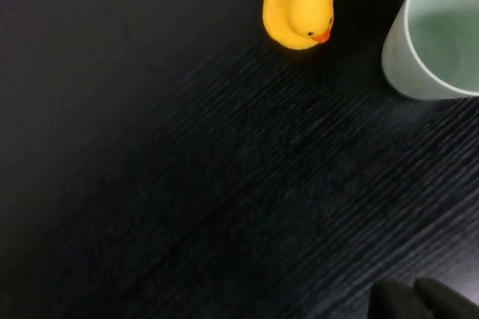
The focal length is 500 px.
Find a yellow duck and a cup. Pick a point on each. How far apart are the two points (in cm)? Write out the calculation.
Yellow duck: pixel (298, 13), depth ≈ 33.4 cm
Cup: pixel (430, 53), depth ≈ 35.6 cm
Difference across the image ≈ 9.8 cm
Depth difference = 35.6 − 33.4 = 2.2 cm
Total distance = √(difference across the image² + depth difference²) = √(9.8² + 2.2²) = 10.0 cm
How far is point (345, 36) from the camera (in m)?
0.362
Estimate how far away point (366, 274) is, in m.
0.351
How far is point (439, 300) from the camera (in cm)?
10.1
